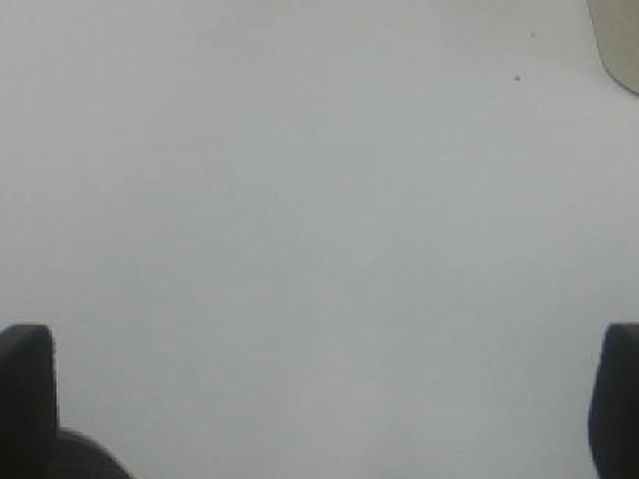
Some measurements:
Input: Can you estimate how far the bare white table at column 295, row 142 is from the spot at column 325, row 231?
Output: The straight-line distance between the spot at column 325, row 231 and the bare white table at column 295, row 142 is 5.4 cm.
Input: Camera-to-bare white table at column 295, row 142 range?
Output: The distance between the lens and the bare white table at column 295, row 142 is 39.4 cm.
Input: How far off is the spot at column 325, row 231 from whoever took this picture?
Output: Relative to the camera, the spot at column 325, row 231 sits at a depth of 37.0 cm.
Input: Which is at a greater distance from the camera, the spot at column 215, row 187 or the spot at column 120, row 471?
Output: Of the spot at column 215, row 187 and the spot at column 120, row 471, the more distant from the viewpoint is the spot at column 215, row 187.
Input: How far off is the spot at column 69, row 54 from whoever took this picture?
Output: The distance from the camera to the spot at column 69, row 54 is 42.0 cm.
